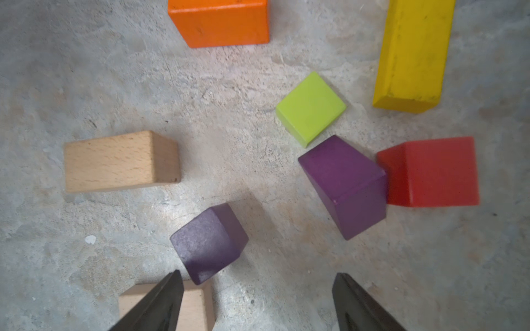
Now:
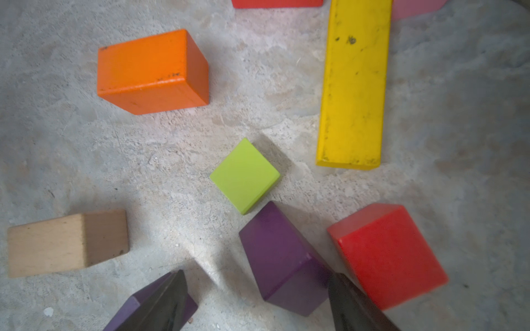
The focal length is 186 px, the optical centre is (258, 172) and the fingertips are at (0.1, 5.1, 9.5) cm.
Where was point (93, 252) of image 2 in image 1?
[158, 170]
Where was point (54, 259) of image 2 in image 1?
[119, 173]
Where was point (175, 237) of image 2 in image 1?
[229, 169]
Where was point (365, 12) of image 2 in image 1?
out of view
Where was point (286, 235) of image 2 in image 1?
[352, 159]
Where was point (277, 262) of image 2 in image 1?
[347, 178]
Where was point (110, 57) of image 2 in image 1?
out of view
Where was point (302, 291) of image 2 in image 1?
[364, 208]
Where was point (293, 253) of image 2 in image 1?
[364, 171]
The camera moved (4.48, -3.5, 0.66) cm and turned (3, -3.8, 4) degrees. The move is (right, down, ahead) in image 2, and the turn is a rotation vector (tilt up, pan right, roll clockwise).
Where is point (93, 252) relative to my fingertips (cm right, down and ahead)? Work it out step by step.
Same point in image 1: (158, 170)
Lens distortion: small
With the camera's turn undone = (158, 170) rotated by (-3, 3.8, -4) degrees = (174, 186)
Parallax in x = 174 - 93 = 81 px
Pixels from centre = 174 - 258 = -84 px
Depth = (focal length · move right - pixels from centre · move ahead) / parallax = (186 · 4.48 - (-84) · 0.66) / 81 = (833.28 - (-55.44)) / 81 = 888.72 / 81 = 11.0 cm
Right of the camera ≈ -9.8 cm
Down from the camera ≈ 4.4 cm
From the fingertips = (right, down, depth) - fingertips = (-9.8, 4.4, 11.0) - (0.1, 5.1, 9.5) = (-9.9, -0.7, 1.5) cm
If I closed now, would that point be between the fingertips? no
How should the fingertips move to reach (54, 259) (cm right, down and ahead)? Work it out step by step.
Same point in image 1: (119, 173)
Lens distortion: small
With the camera's turn undone = (119, 173) rotated by (-3, 3.8, -4) degrees = (138, 191)
Parallax in x = 138 - 54 = 84 px
Pixels from centre = 138 - 258 = -120 px
Depth = (focal length · move right - pixels from centre · move ahead) / parallax = (186 · 4.48 - (-120) · 0.66) / 84 = (833.28 - (-79.2)) / 84 = 912.48 / 84 = 10.9 cm
Right of the camera ≈ -12.0 cm
Down from the camera ≈ 4.7 cm
From the fingertips = (right, down, depth) - fingertips = (-12.0, 4.7, 10.9) - (0.1, 5.1, 9.5) = (-12.1, -0.4, 1.4) cm
If I closed now, would that point be between the fingertips? no
